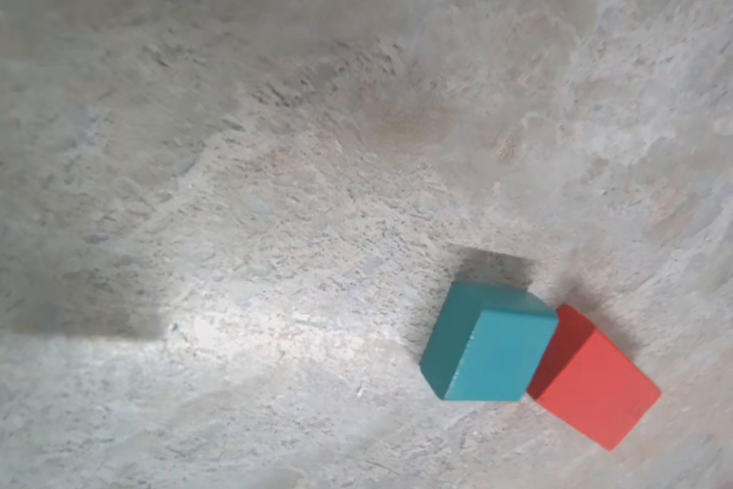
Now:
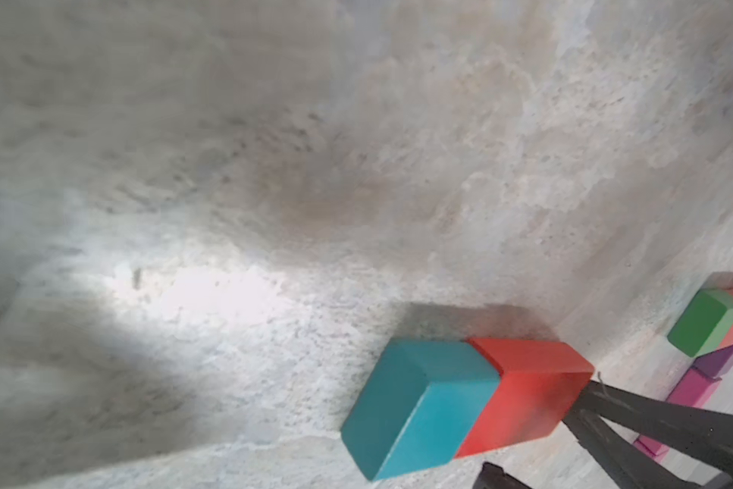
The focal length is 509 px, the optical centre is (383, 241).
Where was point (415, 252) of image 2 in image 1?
[480, 179]
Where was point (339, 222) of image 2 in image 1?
[416, 138]
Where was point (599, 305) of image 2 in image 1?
[680, 282]
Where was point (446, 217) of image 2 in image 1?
[506, 150]
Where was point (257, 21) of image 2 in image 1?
out of view
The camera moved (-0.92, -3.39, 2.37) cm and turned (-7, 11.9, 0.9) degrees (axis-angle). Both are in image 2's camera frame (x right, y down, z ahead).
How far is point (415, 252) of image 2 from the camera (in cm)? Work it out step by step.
In image 1: (480, 179)
Lens distortion: small
Without the rotation = (480, 179) rotated by (7, -11.9, -0.9) degrees = (372, 115)
Shift in y = 115 − 252 = -137 px
Pixels from centre = 115 − 241 = -126 px
Depth = (focal length × move down − pixels from centre × move ahead) / shift = (509 × (-3.39) − (-126) × 2.37) / (-137) = (-1725.51 − (-298.62)) / (-137) = -1426.89 / (-137) = 10.4 cm
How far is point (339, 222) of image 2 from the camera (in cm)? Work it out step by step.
In image 1: (416, 138)
Lens distortion: small
Without the rotation = (416, 138) rotated by (7, -11.9, -0.9) degrees = (307, 70)
Shift in y = 70 − 222 = -152 px
Pixels from centre = 70 − 241 = -171 px
Depth = (focal length × move down − pixels from centre × move ahead) / shift = (509 × (-3.39) − (-171) × 2.37) / (-152) = (-1725.51 − (-405.27)) / (-152) = -1320.24 / (-152) = 8.7 cm
